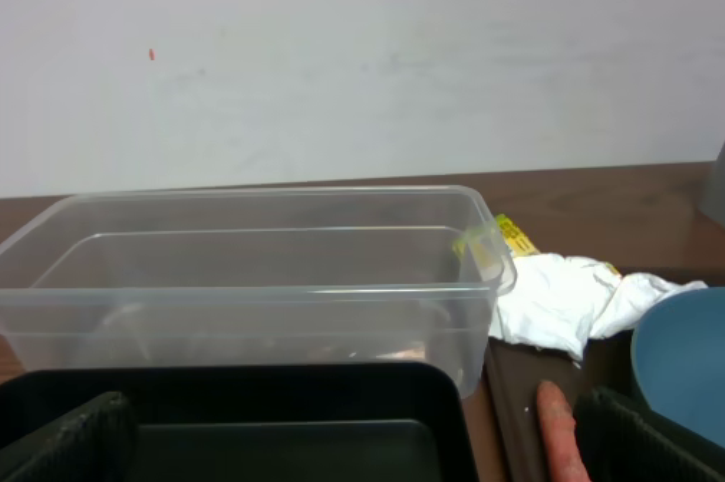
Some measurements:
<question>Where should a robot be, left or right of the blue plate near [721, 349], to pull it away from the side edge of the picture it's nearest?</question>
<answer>left</answer>
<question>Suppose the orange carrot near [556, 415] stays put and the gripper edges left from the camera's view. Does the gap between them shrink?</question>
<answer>no</answer>
